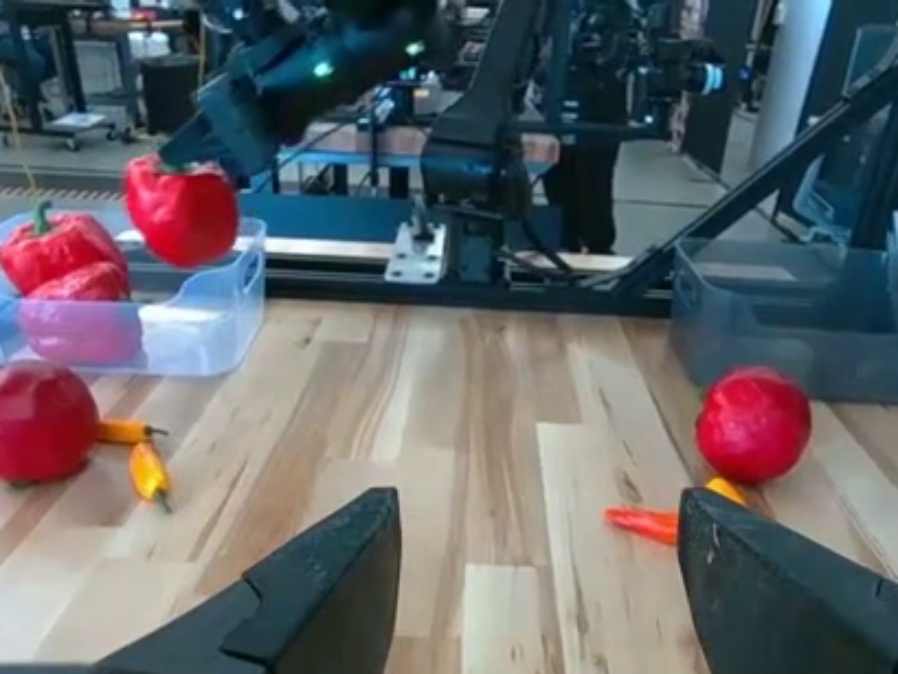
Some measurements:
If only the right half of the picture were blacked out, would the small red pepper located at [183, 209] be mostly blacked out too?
No.
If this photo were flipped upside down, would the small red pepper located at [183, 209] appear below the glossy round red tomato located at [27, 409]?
Yes.
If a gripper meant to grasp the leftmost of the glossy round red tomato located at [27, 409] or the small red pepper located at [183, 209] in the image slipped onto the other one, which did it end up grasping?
The small red pepper.
